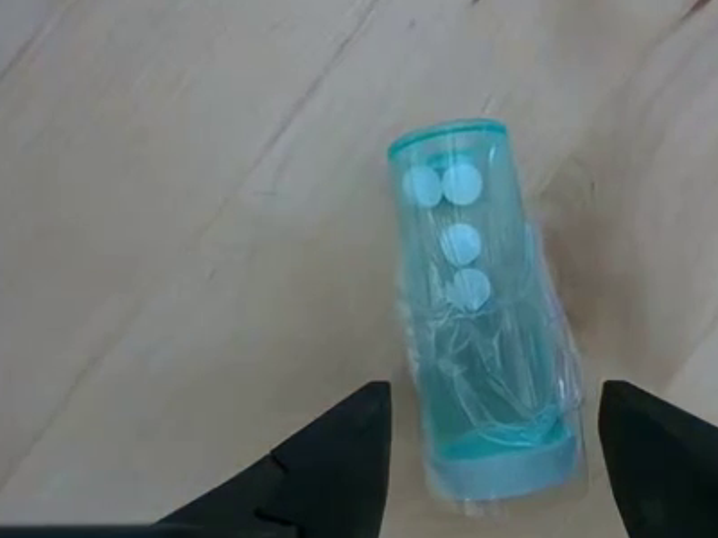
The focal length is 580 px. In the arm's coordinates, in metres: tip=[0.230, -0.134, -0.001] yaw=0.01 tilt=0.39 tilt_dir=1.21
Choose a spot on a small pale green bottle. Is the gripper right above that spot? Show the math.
Small pale green bottle: pixel (476, 305)
Going straight down, the gripper lands at: (492, 412)
Gap right in the image ≈ -0.003 m
Gap up in the image ≈ 0.020 m
Image right, in the arm's axes = (cos(yaw), sin(yaw)) = (cos(0.01), sin(0.01)) = (1.000, 0.010)
Image up, in the arm's axes = (-sin(yaw), cos(yaw)) = (-0.010, 1.000)
Move = gap right × image right + gap up × image up = -0.003 × (1.000, 0.010) + 0.020 × (-0.010, 1.000) = (-0.003, 0.020) m
New position = tip + move = (0.230, -0.134) + (-0.003, 0.020) = (0.227, -0.114) m
Distance to move = √((-0.003)² + 0.020²) = 0.02022 m
Lined up (within 0.02 m)? 0.02022 ≥ 0.02, so no
